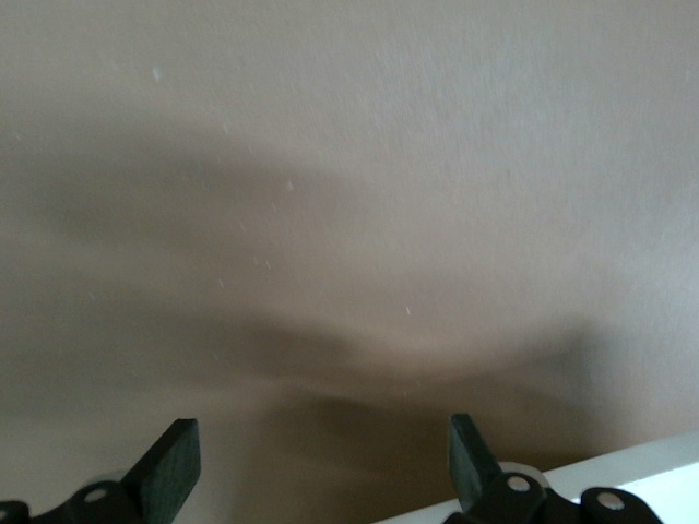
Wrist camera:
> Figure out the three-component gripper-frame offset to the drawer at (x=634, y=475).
12 centimeters to the right, 2 centimeters down and 1 centimeter back to get there.
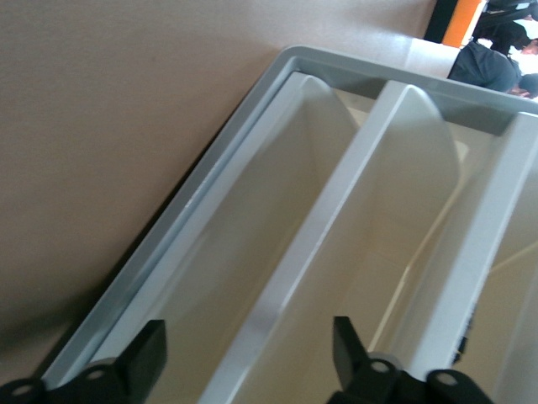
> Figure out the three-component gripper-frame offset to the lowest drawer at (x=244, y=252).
1 centimeter to the left, 3 centimeters up and 5 centimeters forward to get there.
